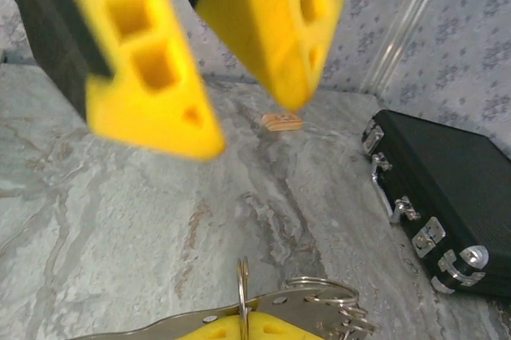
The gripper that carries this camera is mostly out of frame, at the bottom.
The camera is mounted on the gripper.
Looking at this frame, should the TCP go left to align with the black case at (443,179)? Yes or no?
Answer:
No.
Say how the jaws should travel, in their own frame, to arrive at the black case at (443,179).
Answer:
0.237 m right, 0.066 m down, 0.293 m forward.
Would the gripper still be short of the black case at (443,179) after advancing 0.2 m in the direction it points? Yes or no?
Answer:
Yes.
